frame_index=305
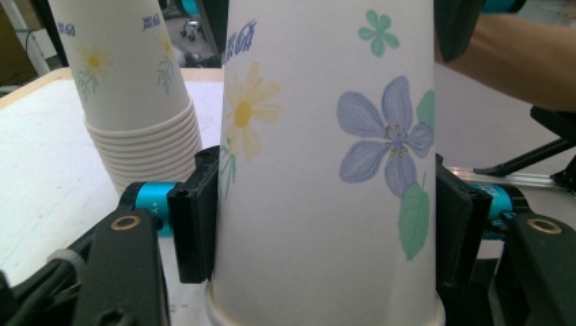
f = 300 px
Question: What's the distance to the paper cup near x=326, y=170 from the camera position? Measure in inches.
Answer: 2.4

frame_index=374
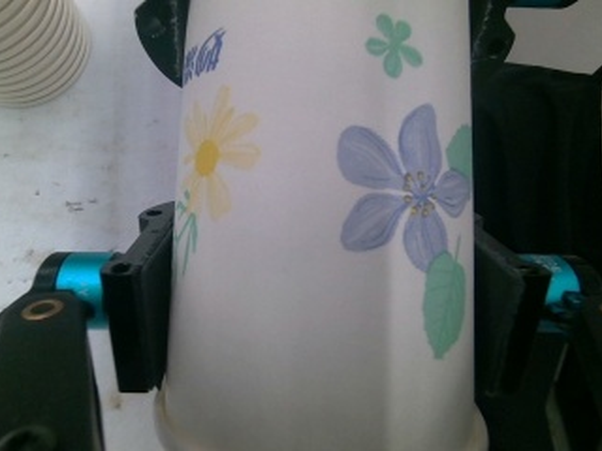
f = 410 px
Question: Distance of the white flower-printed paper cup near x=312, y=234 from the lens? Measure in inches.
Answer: 2.1

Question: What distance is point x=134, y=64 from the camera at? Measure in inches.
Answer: 8.6

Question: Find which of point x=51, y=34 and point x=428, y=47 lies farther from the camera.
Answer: point x=51, y=34

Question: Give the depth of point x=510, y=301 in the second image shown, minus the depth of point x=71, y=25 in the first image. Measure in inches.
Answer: -3.3

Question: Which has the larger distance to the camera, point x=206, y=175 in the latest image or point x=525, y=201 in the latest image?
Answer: point x=525, y=201 in the latest image

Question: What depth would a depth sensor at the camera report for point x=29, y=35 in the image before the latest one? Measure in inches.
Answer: 67.8

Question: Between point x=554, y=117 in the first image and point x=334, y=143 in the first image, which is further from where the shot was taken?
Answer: point x=554, y=117 in the first image

